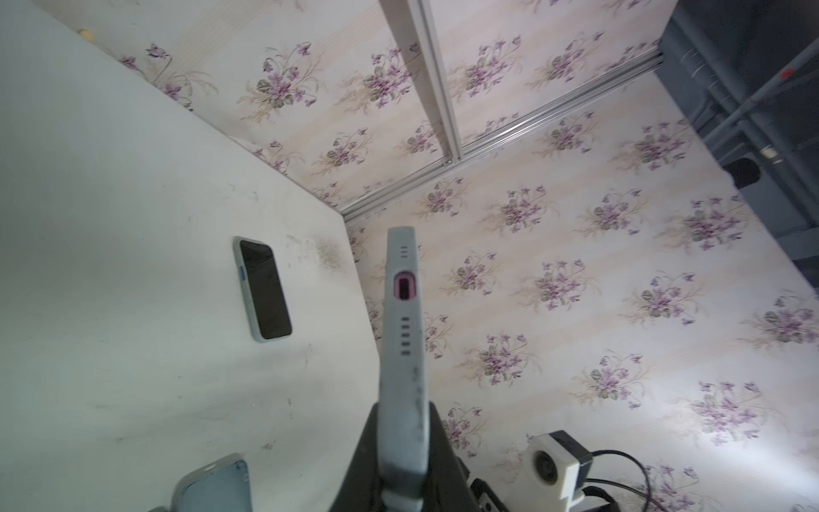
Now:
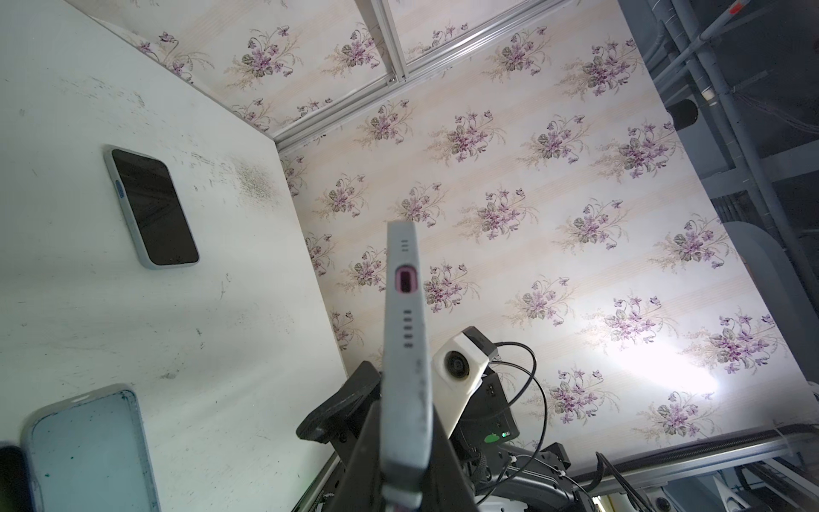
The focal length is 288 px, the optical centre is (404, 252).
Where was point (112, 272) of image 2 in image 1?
[234, 347]
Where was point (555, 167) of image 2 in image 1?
[614, 238]
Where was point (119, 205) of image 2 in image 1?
[240, 286]
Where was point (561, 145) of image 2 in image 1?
[619, 217]
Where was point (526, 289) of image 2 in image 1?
[593, 365]
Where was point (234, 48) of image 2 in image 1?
[323, 146]
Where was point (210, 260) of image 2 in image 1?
[299, 332]
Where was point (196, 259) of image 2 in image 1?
[290, 331]
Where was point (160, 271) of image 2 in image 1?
[266, 345]
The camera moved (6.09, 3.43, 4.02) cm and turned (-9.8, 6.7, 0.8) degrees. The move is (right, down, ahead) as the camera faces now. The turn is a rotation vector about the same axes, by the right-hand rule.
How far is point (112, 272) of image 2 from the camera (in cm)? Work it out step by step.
Same point in image 1: (234, 347)
Lens distortion: small
With the camera's turn undone = (234, 347) rotated by (9.8, -6.7, -0.8) degrees = (195, 303)
Parallax in x = 195 - 112 = 83 px
Pixels from centre = 195 - 404 = -209 px
Depth = (focal length · move right - pixels from centre · move ahead) / parallax = (288 · 6.09 - (-209) · 4.02) / 83 = (1753.92 - (-840.18)) / 83 = 2594.1 / 83 = 31.3 cm
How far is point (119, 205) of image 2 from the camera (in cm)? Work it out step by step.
Same point in image 1: (240, 286)
Lens distortion: small
With the camera's turn undone = (240, 286) rotated by (9.8, -6.7, -0.8) degrees = (193, 240)
Parallax in x = 193 - 119 = 74 px
Pixels from centre = 193 - 404 = -211 px
Depth = (focal length · move right - pixels from centre · move ahead) / parallax = (288 · 6.09 - (-211) · 4.02) / 74 = (1753.92 - (-848.22)) / 74 = 2602.14 / 74 = 35.2 cm
